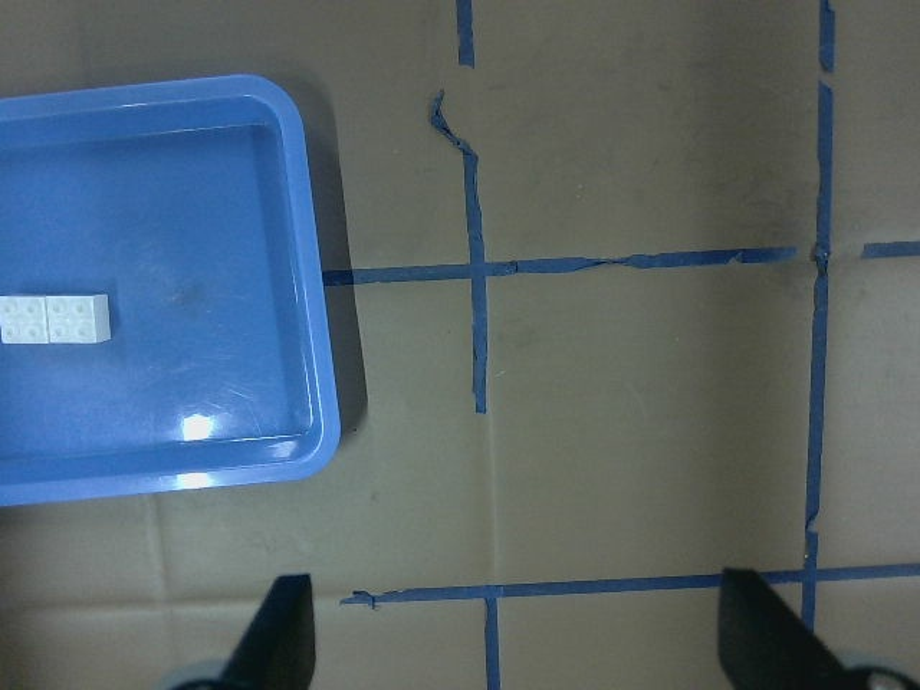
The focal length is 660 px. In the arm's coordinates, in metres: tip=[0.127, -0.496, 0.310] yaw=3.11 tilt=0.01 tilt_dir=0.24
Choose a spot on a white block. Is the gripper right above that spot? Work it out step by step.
White block: at (23, 322)
Going straight down, the gripper lands at: (486, 383)
Offset right in the picture ≈ -0.313 m
Offset up in the picture ≈ 0.050 m
Picture right, in the arm's axes = (cos(yaw), sin(yaw)) = (cos(3.11), sin(3.11)) = (-1.000, 0.032)
Picture up, in the arm's axes = (-sin(yaw), cos(yaw)) = (-0.032, -1.000)
Move = offset right · picture right + offset up · picture up = -0.313 · (-1.000, 0.032) + 0.050 · (-0.032, -1.000) = (0.311, -0.060) m
New position = tip + move = (0.127, -0.496) + (0.311, -0.060) = (0.438, -0.556) m
Distance to move = √(0.311² + (-0.060)²) = 0.317 m
Lined up (within 0.02 m)? 0.317 ≥ 0.02, so no
